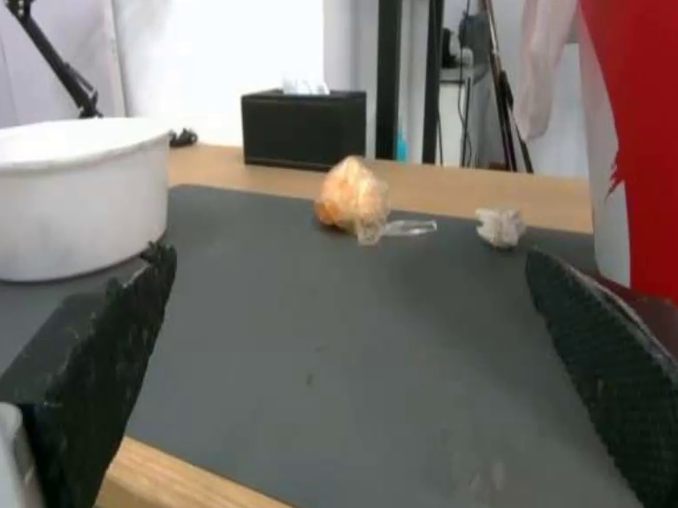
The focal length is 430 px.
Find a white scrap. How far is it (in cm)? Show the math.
Pixel: (501, 228)
Opposite edges: (476, 228), (525, 228)
Size in pixels = 525 − 476 = 49 px
Physical size ≈ 4.9 cm
Depth = focal length × physical size / size in pixels = 430 × 4.9 / 49 = 43.0 cm
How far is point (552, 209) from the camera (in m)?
0.557
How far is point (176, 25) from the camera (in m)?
0.948
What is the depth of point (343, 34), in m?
0.900
